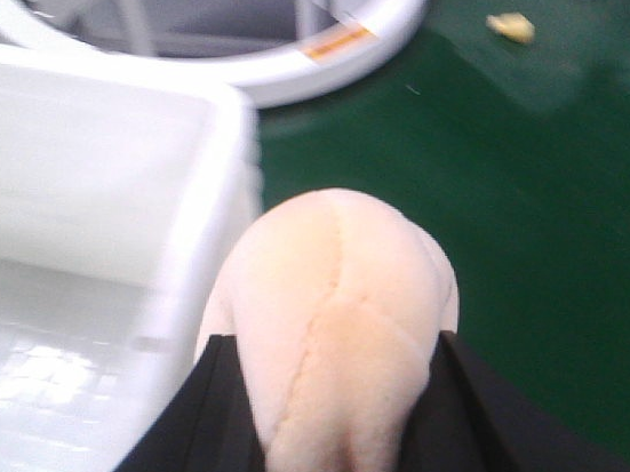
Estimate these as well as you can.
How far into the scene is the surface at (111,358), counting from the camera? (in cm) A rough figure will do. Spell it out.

forty-one centimetres

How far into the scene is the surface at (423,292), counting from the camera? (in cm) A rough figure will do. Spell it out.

ten centimetres

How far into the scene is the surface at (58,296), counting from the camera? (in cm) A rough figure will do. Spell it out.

forty-three centimetres

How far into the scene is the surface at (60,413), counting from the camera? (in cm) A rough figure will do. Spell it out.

thirty-nine centimetres

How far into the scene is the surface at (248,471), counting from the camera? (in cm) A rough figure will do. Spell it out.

eight centimetres

